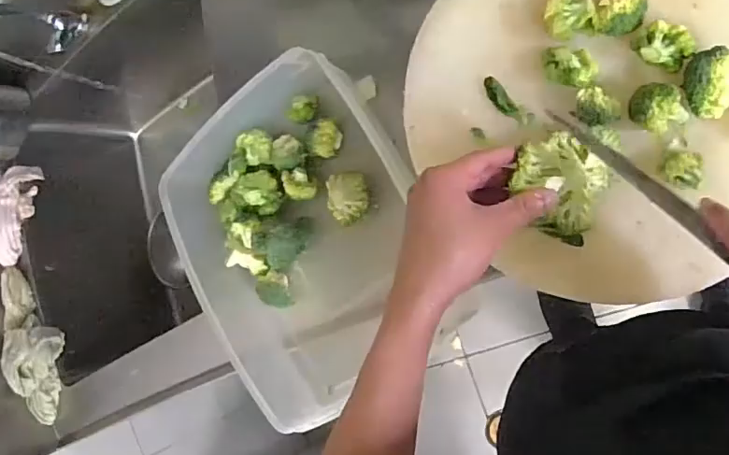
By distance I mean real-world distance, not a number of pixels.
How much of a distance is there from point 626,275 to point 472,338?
0.986 m

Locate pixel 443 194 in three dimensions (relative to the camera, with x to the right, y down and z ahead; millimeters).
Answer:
(53, -22, 392)

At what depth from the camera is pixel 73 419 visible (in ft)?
2.975

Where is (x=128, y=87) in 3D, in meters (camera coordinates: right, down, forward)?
(-0.565, -0.340, 1.243)

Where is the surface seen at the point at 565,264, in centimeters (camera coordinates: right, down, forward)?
(16.2, 2.8, 44.9)

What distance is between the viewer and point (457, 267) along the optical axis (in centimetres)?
37.4

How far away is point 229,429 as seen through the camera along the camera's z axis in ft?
4.390

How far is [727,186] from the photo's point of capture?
1.163 metres

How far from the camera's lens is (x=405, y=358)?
36.8cm

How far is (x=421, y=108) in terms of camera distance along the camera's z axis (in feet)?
1.666

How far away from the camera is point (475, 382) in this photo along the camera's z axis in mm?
1340

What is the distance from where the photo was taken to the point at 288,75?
66.7cm

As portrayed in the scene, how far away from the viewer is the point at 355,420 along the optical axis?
36.3 cm
